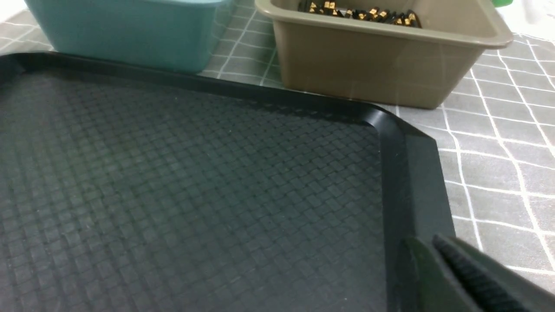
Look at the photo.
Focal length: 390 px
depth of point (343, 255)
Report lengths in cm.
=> That's 26.1 cm.
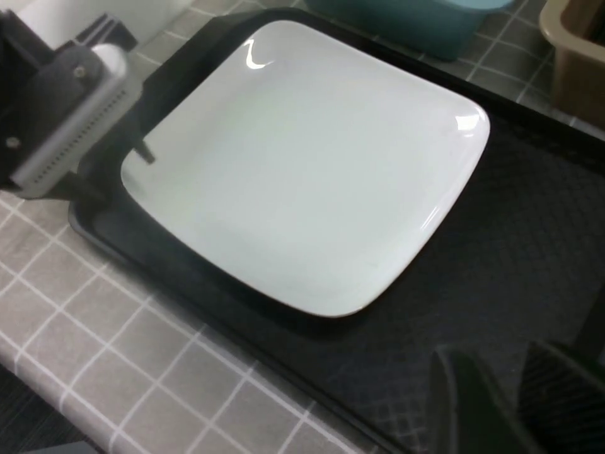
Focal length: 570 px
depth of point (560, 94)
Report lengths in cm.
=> That's 48.0 cm.
